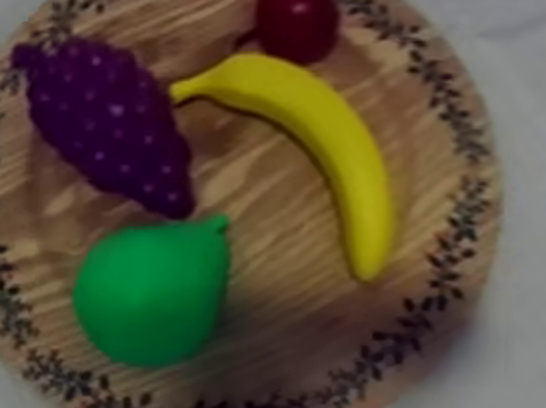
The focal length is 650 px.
Scrolling through this picture from its lower end, which of the grapes @ 108,121 or the pear do you come across first? The pear
Turning the image 90 degrees clockwise, in which half would the pear land, top or bottom? Top
On which side should I place a label so it stays clear of the pear, right or left? Right
